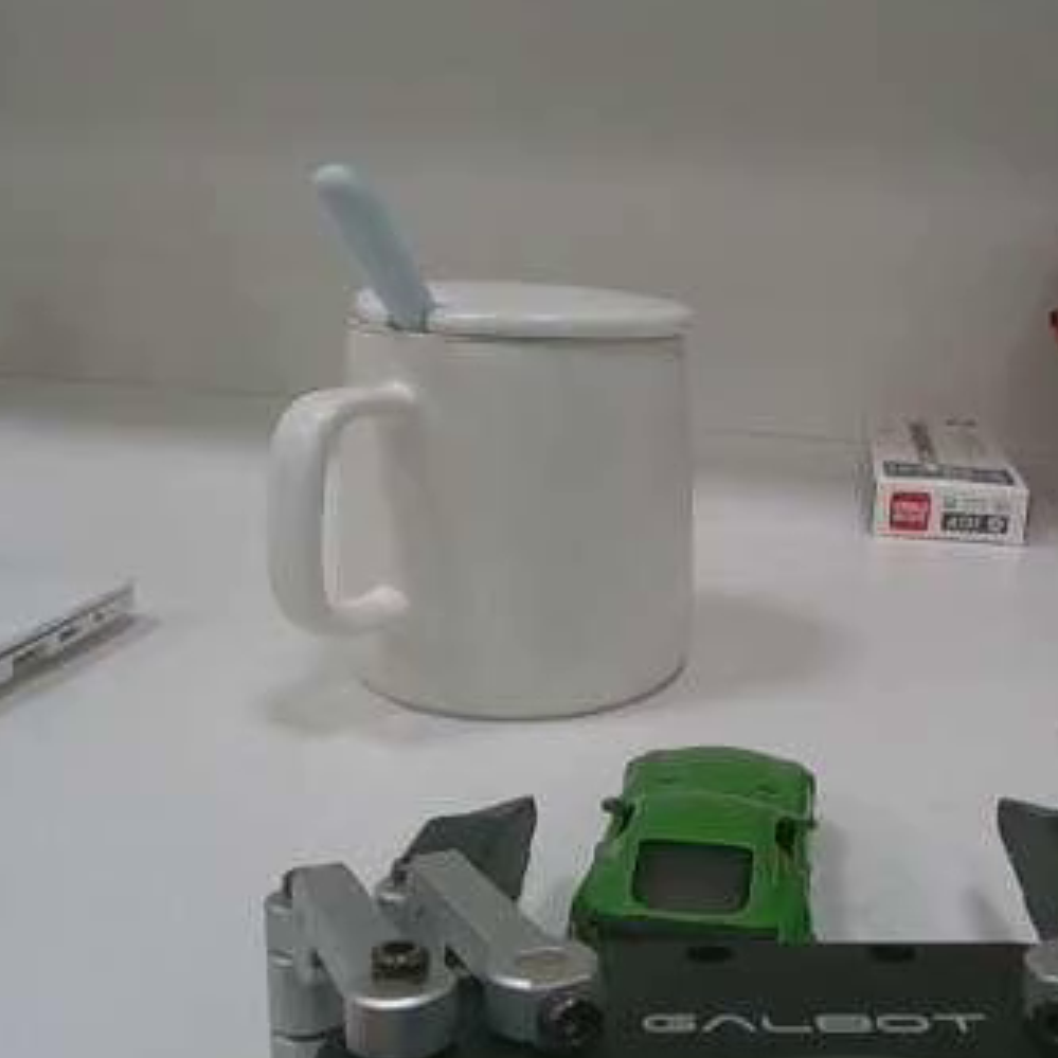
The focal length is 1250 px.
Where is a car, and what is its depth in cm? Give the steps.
Location: (706, 843)
Edge pixels: (599, 842), (806, 845)
Size in the image = √((806 - 599)² + (845 - 842)²) = 207 px
Real size ≈ 3.5 cm
Distance = focal length × real size / size in the image = 1250 × 3.5 / 207 = 21.1 cm
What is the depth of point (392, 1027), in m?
0.115
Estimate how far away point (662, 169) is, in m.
0.626
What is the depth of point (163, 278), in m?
0.684
